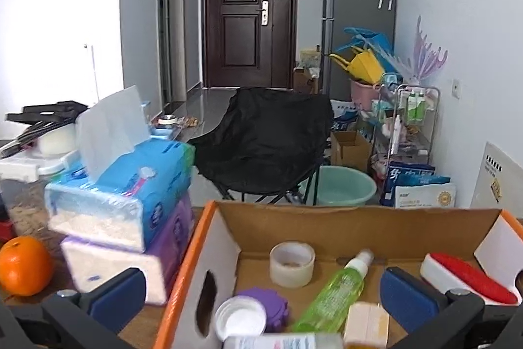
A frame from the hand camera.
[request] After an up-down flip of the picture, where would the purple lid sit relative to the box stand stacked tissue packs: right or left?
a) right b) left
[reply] a) right
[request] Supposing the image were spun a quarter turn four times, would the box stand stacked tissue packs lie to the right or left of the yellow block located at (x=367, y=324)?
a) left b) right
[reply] a) left
